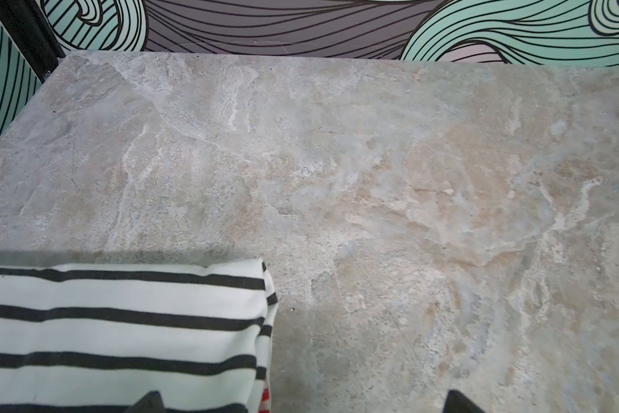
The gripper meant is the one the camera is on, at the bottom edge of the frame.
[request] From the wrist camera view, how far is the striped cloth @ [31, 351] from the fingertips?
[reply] Roughly 0.113 meters.
